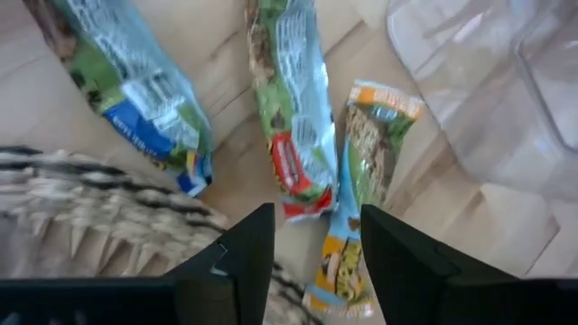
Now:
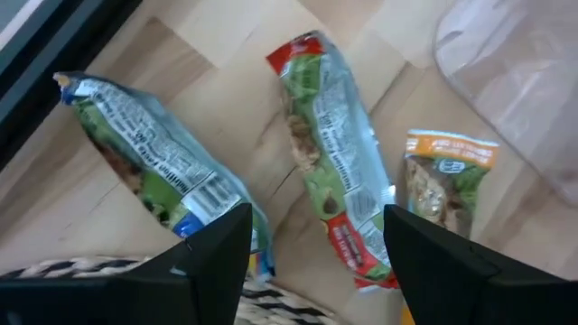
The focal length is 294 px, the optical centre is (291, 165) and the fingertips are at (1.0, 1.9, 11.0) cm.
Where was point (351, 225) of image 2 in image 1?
[293, 146]
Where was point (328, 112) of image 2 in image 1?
[288, 37]
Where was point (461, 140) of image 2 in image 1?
[396, 94]
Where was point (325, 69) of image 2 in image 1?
out of view
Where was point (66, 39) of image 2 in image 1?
out of view
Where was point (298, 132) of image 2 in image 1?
[259, 43]
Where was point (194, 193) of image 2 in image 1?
[136, 83]
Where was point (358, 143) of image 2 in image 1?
[309, 77]
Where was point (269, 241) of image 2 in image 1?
[209, 150]
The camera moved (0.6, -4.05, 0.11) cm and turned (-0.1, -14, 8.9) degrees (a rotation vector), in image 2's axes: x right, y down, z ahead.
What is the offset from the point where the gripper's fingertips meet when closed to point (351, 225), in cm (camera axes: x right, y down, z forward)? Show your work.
Same point in image 1: (293, 146)
Lens distortion: small
With the camera's turn undone = (293, 146) rotated by (0.1, 14, -8.9) degrees = (363, 139)
Parallax in y = 139 - 225 = -86 px
Pixels from centre = 139 - 165 = -26 px
Depth = (focal length * move down - pixels from centre * move ahead) / parallax = (294 * (-4.05) - (-26) * 0.11) / (-86) = (-1190.7 - (-2.86)) / (-86) = -1187.84 / (-86) = 13.8 cm
Right of the camera = (x - centre x) * depth / focal length = (351 - 291) * 13.8 / 294 = 2.8 cm
Down from the camera = (y - centre y) * depth / focal length = (225 - 165) * 13.8 / 294 = 2.8 cm
Offset = (right, down, depth) - fingertips = (2.8, 2.8, 13.8) - (1.0, 1.9, 11.0) = (1.8, 0.9, 2.8) cm
Is that point where the fingertips would close? no
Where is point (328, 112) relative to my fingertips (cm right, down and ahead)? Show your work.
Same point in image 1: (288, 37)
Lens distortion: small
With the camera's turn undone = (288, 37) rotated by (0.1, 14, -8.9) degrees = (340, 30)
Parallax in y = 30 - 112 = -82 px
Pixels from centre = 30 - 165 = -135 px
Depth = (focal length * move down - pixels from centre * move ahead) / parallax = (294 * (-4.05) - (-135) * 0.11) / (-82) = (-1190.7 - (-14.85)) / (-82) = -1175.85 / (-82) = 14.3 cm
Right of the camera = (x - centre x) * depth / focal length = (328 - 291) * 14.3 / 294 = 1.8 cm
Down from the camera = (y - centre y) * depth / focal length = (112 - 165) * 14.3 / 294 = -2.6 cm
Offset = (right, down, depth) - fingertips = (1.8, -2.6, 14.3) - (1.0, 1.9, 11.0) = (0.8, -4.5, 3.3) cm
Is that point where the fingertips would close? no
